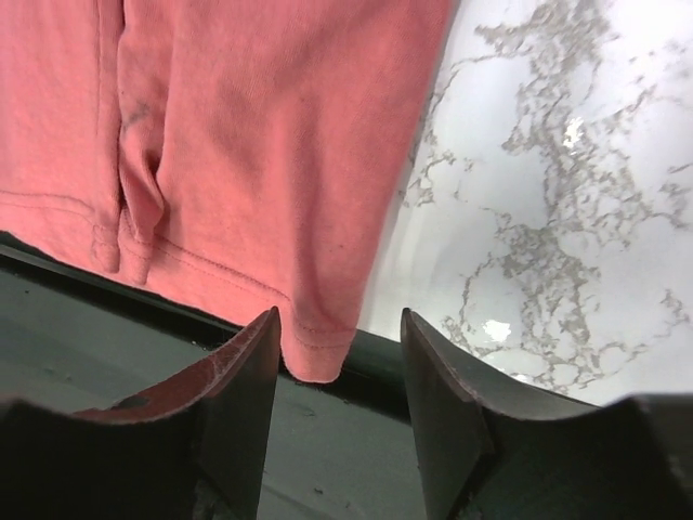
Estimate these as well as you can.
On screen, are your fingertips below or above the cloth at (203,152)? Below
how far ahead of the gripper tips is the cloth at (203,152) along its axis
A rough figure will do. 5 cm
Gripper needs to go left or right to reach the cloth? Left
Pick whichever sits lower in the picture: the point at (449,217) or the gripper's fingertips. The gripper's fingertips
